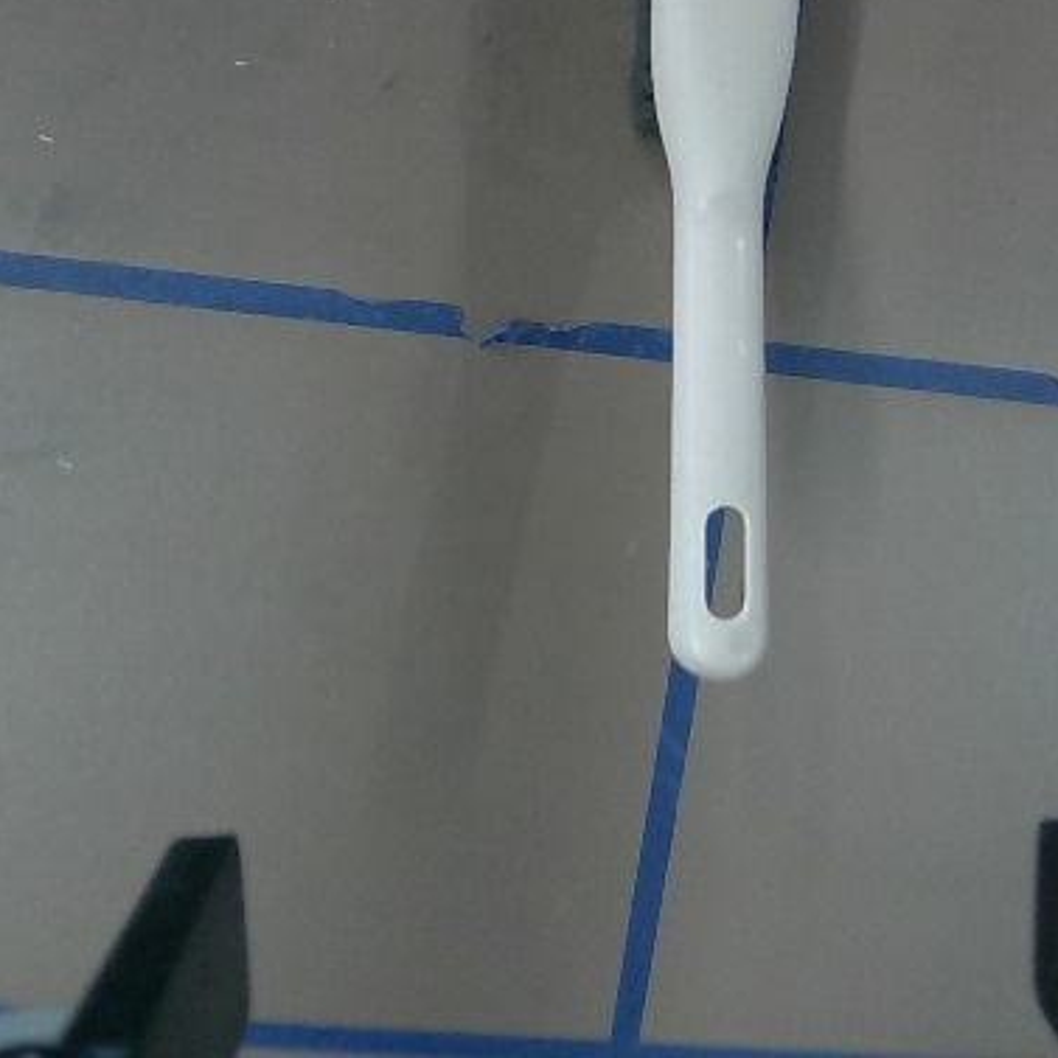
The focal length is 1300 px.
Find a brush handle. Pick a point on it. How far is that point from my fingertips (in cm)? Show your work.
Where the fingertips would meet: pixel (631, 858), depth ≈ 16.0 cm
Brush handle: pixel (717, 307), depth ≈ 32.7 cm
Ahead = object depth - fingertip depth = 32.7 - 16.0 = 16.7 cm
Right of the fingertips ≈ 3.4 cm
Down from the fingertips ≈ -7.8 cm
Total distance = √(ahead² + right² + down²) = √(16.7² + 3.4² + (-7.8)²) = 18.7 cm
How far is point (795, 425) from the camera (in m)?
0.406
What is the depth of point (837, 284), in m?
0.400
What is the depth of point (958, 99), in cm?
39.3
